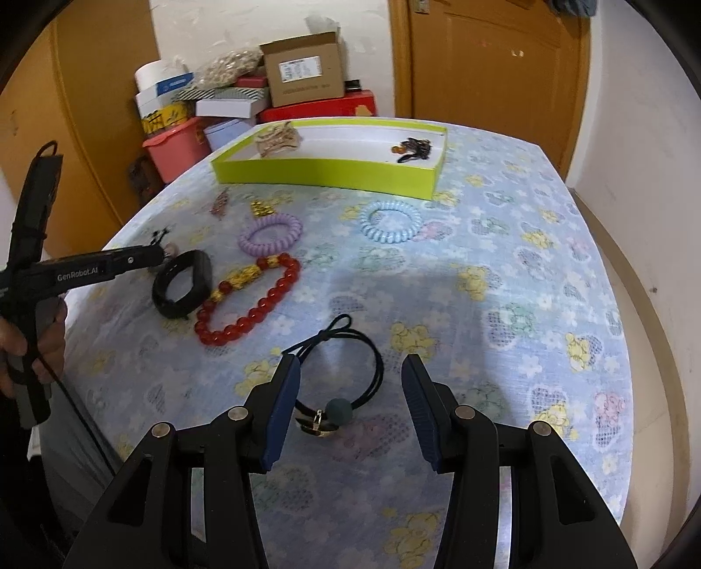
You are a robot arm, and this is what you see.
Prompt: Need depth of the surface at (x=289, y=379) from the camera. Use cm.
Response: 9.7 cm

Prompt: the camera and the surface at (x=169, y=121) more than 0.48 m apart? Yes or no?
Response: yes

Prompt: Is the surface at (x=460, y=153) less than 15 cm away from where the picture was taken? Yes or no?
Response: no

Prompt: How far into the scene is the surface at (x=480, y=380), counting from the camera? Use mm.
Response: 126 mm

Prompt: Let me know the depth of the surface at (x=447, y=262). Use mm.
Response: 181 mm

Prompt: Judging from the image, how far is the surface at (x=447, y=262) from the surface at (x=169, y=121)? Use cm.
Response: 99.9 cm

